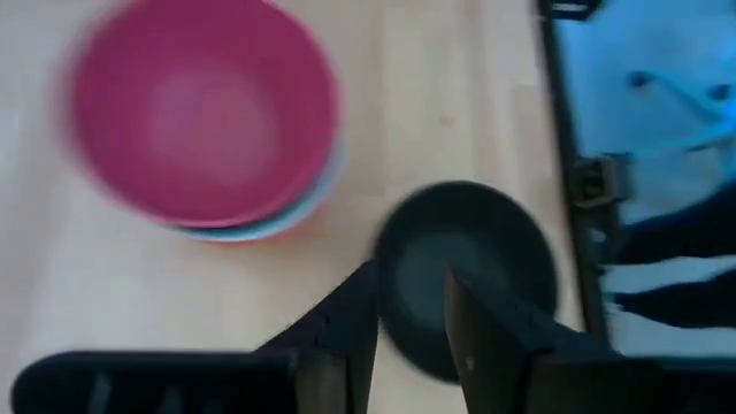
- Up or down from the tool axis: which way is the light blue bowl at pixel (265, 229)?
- down
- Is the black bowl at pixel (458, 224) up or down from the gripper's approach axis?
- down
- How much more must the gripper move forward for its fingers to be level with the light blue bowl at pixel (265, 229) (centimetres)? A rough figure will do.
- 13 cm
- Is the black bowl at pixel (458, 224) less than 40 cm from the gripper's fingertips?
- yep
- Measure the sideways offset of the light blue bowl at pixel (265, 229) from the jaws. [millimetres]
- left by 82 mm
